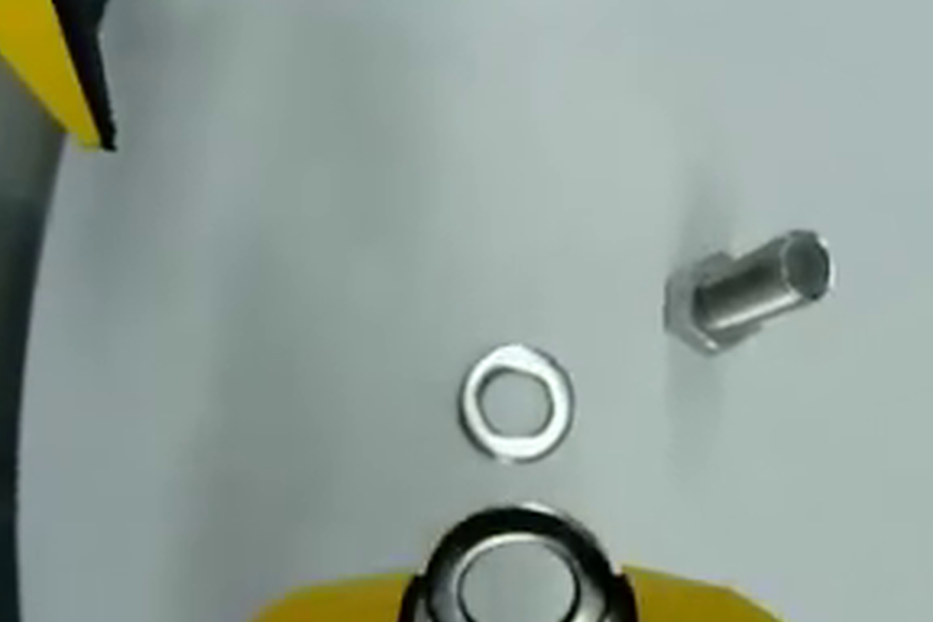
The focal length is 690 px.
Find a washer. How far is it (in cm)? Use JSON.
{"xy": [506, 361], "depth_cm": 21.2}
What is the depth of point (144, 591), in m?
0.190
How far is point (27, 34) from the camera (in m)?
0.100
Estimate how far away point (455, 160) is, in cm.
22.5
